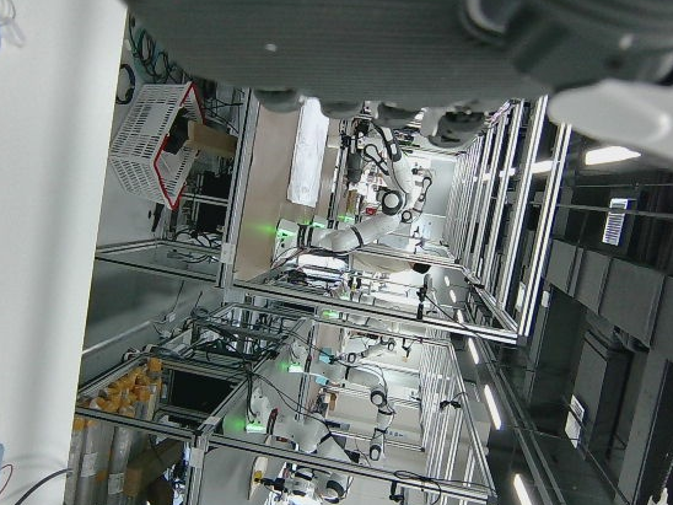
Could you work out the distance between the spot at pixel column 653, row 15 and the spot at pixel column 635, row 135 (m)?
0.03 metres
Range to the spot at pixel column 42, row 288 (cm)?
98 centimetres
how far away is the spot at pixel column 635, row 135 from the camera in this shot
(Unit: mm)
100 millimetres
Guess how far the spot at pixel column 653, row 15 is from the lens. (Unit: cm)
7 centimetres
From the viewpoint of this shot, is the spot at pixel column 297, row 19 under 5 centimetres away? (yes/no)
no
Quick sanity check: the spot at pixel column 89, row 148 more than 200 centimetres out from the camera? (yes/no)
no
